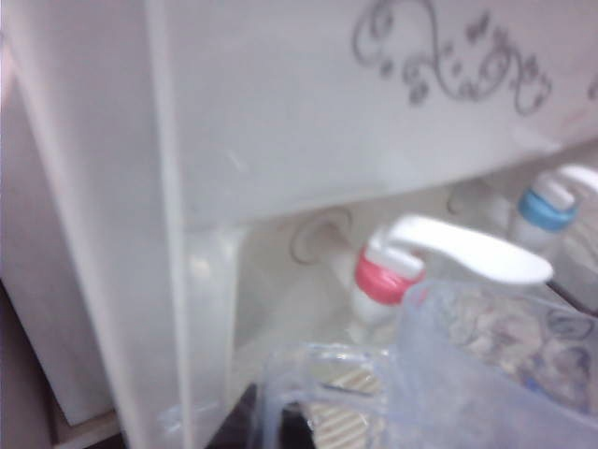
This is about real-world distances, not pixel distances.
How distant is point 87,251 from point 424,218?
0.329 ft

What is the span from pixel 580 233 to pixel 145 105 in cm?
58.0

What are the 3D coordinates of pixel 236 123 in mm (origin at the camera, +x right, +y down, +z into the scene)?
(-14, -21, 86)

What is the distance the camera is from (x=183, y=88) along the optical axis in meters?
0.077

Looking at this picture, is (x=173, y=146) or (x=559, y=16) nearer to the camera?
(x=173, y=146)

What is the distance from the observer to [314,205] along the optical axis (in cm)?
11.3

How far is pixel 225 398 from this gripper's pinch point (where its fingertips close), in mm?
76

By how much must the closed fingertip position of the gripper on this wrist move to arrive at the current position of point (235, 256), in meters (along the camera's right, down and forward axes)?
(-0.010, -0.030, 0.018)

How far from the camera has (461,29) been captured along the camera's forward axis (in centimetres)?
10.0

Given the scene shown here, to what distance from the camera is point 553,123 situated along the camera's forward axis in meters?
0.150

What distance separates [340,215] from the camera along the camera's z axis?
19.0 centimetres

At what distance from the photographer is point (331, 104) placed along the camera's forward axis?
95 millimetres

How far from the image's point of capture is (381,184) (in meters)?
0.122

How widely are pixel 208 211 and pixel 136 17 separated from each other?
0.141ft

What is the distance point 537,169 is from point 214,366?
0.171m

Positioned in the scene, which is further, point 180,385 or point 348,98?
point 180,385

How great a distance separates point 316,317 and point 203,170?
0.168m

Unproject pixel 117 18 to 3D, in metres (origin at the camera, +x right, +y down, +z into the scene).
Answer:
(-0.029, -0.032, 0.065)

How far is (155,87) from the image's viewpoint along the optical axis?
0.243 feet

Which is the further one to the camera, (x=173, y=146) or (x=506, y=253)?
(x=506, y=253)

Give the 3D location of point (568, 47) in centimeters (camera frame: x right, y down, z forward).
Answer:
(7.8, -5.3, 12.7)

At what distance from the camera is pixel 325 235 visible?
19.1cm

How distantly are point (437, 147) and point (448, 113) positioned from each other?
1.1cm

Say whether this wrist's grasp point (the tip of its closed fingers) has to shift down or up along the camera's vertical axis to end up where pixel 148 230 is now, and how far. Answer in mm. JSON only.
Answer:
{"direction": "up", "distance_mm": 37}

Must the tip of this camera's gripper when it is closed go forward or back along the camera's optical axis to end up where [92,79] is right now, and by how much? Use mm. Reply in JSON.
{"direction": "back", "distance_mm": 26}
